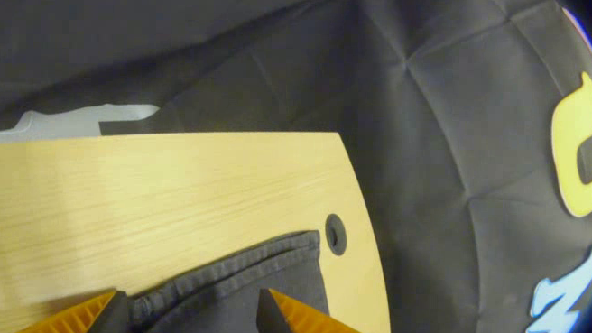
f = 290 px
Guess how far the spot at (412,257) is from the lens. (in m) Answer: That's 0.647 metres.
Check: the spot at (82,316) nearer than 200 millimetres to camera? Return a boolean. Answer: True
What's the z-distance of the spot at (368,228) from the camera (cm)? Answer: Approximately 49.8 centimetres.
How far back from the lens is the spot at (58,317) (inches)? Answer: I'd say 3.0 inches.
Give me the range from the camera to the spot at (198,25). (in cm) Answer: The camera is 66.0 centimetres from the spot at (198,25).
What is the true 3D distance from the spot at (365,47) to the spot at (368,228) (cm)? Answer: About 56.8 centimetres apart.
